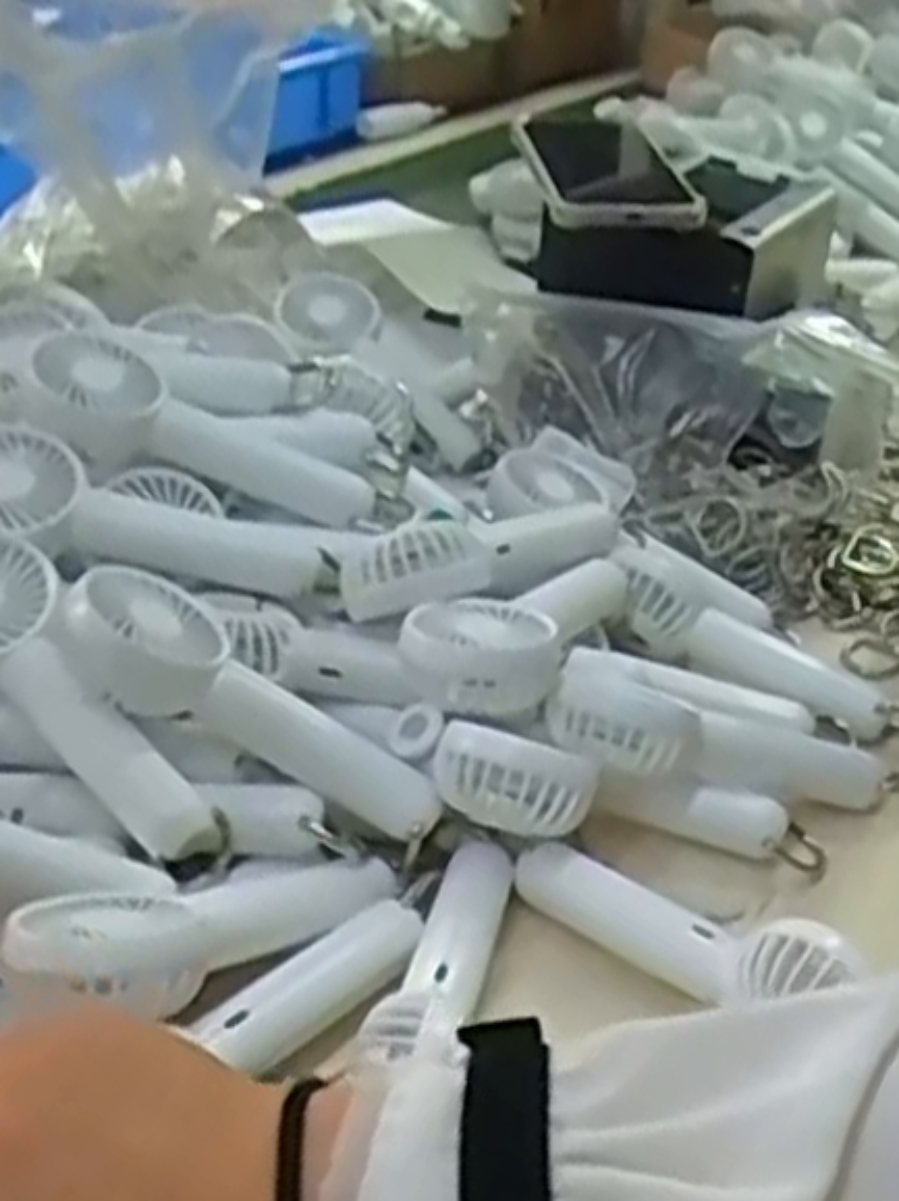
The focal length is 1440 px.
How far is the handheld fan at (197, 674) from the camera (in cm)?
51.8
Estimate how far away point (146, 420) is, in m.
0.583
